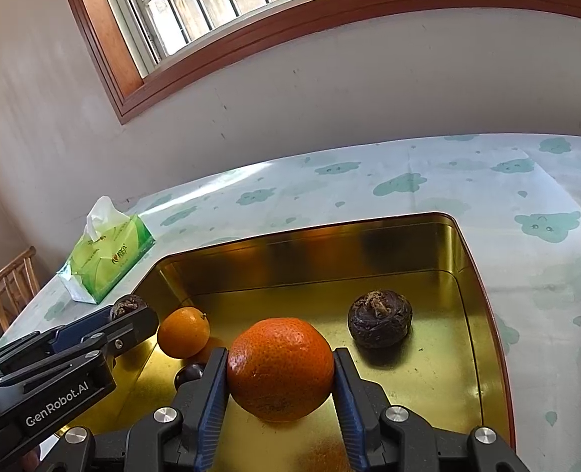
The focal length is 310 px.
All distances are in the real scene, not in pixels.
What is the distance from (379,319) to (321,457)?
0.258 feet

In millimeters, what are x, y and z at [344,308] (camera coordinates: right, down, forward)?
(37, 49, 203)

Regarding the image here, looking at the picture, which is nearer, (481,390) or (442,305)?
(481,390)

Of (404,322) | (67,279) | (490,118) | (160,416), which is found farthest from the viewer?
(490,118)

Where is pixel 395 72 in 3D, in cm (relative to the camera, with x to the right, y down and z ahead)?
(19.1, -30.6, 48.7)

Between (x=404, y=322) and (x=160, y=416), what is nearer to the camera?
(x=160, y=416)

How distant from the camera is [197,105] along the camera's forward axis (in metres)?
0.682

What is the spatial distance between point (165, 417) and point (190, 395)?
0.047 feet

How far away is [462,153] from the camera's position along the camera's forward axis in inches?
14.26

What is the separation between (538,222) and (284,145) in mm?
545

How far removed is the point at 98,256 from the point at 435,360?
38.7 centimetres

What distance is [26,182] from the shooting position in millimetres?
1287

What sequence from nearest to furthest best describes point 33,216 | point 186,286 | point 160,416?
1. point 160,416
2. point 186,286
3. point 33,216

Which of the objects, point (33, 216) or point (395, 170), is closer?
point (395, 170)

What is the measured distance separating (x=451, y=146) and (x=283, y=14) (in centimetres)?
39.2

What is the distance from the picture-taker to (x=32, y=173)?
1.192 metres

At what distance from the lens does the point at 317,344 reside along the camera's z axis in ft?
0.333

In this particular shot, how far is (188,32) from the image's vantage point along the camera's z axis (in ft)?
2.563

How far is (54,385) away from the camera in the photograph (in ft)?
0.262

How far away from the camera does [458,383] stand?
0.129 m

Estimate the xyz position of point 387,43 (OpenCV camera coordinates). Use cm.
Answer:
(17.4, -35.5, 45.9)

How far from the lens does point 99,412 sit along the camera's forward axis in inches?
6.23

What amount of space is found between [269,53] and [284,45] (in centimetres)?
3.8
